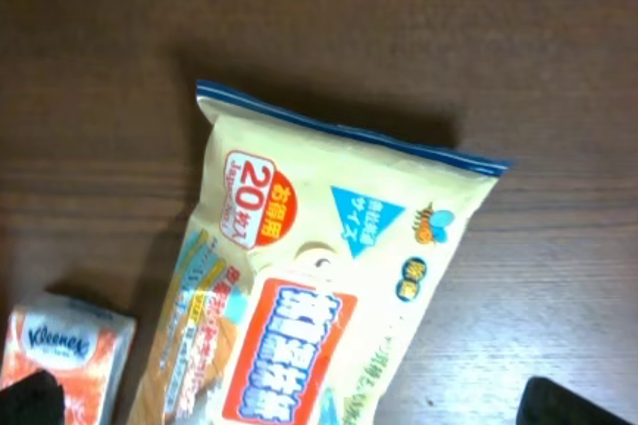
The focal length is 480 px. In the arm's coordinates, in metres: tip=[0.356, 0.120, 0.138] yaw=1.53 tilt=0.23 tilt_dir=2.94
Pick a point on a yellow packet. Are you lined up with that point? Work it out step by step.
Yellow packet: pixel (330, 219)
Going straight down, the gripper lands at: (279, 259)
Gap right in the picture ≈ 0.020 m
Gap up in the picture ≈ 0.016 m
Picture right, in the arm's axes = (cos(yaw), sin(yaw)) = (cos(1.53), sin(1.53)) = (0.041, 0.999)
Picture up, in the arm's axes = (-sin(yaw), cos(yaw)) = (-0.999, 0.041)
Move = gap right × picture right + gap up × picture up = 0.020 × (0.041, 0.999) + 0.016 × (-0.999, 0.041) = (-0.015, 0.021) m
Goal = tip + move = (0.356, 0.120) + (-0.015, 0.021) = (0.341, 0.141) m
Length of the move = √((-0.015)² + 0.021²) = 0.026 m
Lined up (within 0.02 m)? 0.026 ≥ 0.02, so no
